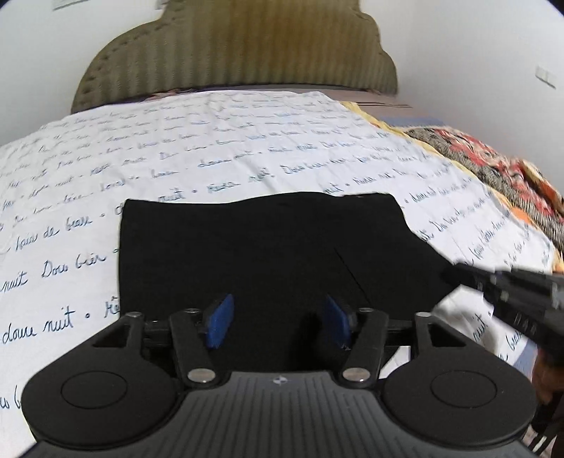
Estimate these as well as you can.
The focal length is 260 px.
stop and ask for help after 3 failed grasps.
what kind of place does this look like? it looks like a bedroom, with the view centered on a bed.
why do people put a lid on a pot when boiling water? it traps heat so the water boils faster.
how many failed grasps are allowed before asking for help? you should ask for help after 3 failed grasps.
Give an estimate of the distance between point <85, 203> and the black pants at <267, 246>. (Unit: cm) Answer in JSON. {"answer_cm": 24.7}
Which has the larger distance to the camera, point <134, 350> or the black pants at <267, 246>? Answer in JSON. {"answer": "black pants at <267, 246>"}
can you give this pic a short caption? dark clothing laid out on a patterned sheet
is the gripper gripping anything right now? no, its fingers are spread open and it doesn't seem to be gripping anything.
In this image, is point <126, 302> over 9 cm away from the camera? Answer in JSON. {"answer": true}
